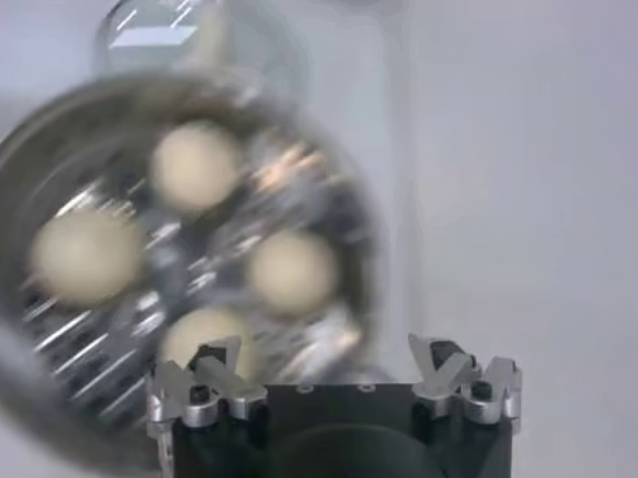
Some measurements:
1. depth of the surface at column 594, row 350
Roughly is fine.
About 68 centimeters.
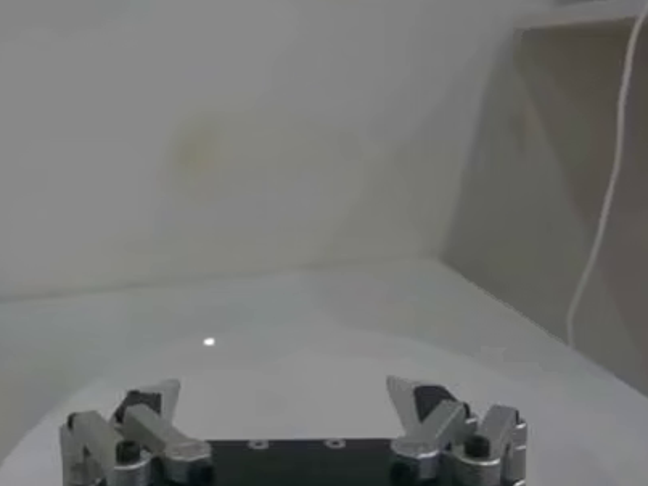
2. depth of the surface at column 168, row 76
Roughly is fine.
About 51 centimeters.
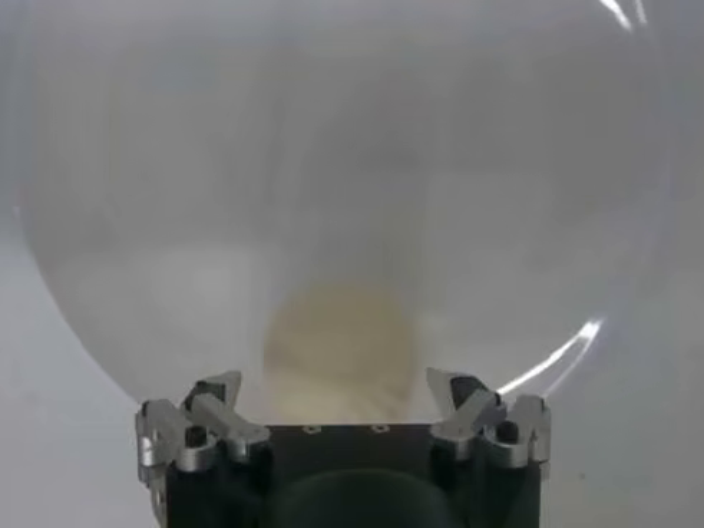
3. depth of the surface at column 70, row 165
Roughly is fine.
About 22 centimeters.
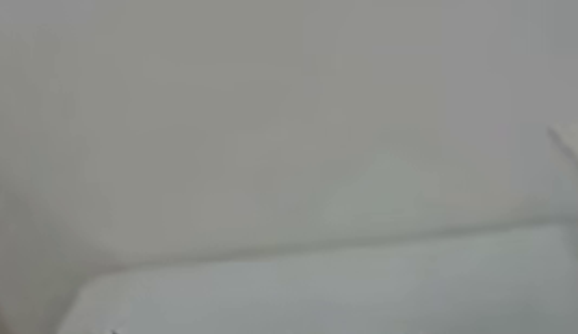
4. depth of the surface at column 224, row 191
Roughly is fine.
About 68 centimeters.
